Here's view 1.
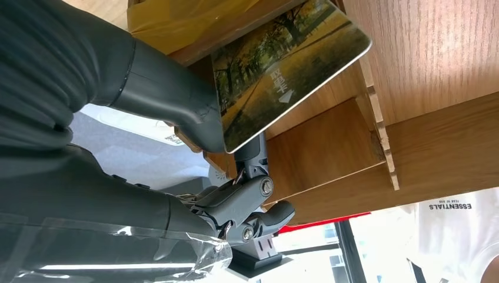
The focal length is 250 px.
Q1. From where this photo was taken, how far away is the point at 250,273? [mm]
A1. Maybe 1036mm.

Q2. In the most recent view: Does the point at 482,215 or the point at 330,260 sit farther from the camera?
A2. It's the point at 330,260.

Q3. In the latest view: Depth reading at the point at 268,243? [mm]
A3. Its depth is about 1260mm.

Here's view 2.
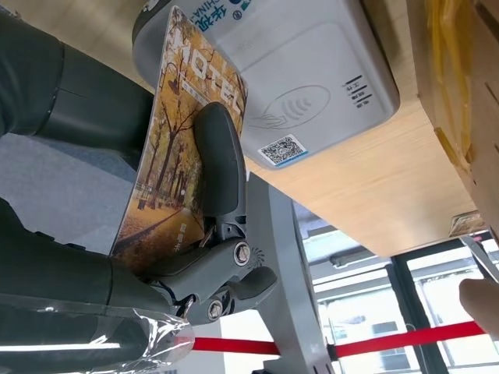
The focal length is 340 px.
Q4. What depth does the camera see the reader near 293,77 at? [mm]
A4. Looks like 150mm.

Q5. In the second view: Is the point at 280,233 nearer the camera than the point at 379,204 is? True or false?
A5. False

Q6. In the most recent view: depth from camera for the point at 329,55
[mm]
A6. Roughly 143mm from the viewpoint.

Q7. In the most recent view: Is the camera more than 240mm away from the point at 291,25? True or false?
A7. False

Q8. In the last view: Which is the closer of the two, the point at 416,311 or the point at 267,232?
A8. Going with the point at 267,232.

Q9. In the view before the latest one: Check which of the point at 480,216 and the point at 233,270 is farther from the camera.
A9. The point at 233,270.

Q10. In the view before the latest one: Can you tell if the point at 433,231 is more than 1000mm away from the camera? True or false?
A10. False

